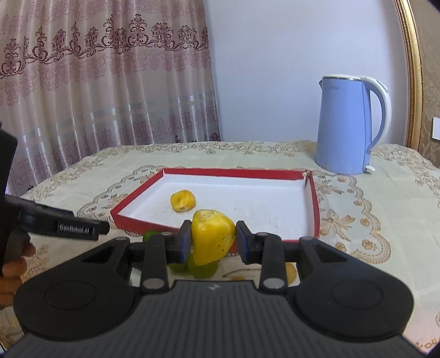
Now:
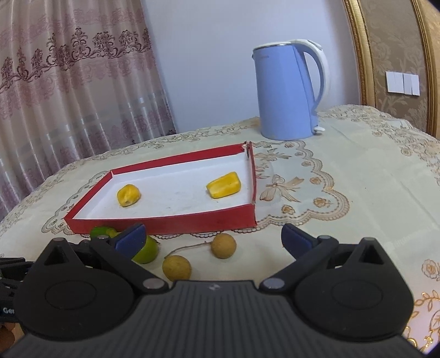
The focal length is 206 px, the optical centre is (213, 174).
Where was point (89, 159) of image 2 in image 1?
[132, 148]
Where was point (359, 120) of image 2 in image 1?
[404, 164]
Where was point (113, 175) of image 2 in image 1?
[164, 174]
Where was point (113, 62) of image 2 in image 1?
[169, 55]
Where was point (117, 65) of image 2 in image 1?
[172, 59]
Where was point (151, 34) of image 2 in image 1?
[210, 33]
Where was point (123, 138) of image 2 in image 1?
[168, 132]
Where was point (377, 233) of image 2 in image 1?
[410, 281]
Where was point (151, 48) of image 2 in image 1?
[208, 48]
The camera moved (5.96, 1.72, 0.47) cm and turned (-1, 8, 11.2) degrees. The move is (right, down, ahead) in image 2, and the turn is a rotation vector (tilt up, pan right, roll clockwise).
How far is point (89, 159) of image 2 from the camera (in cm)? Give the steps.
In image 1: (132, 148)
Lens distortion: too large to triangulate
Estimated depth: about 74.4 cm
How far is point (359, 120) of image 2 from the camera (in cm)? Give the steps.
In image 1: (404, 164)
Lens distortion: too large to triangulate
Estimated depth: about 47.9 cm
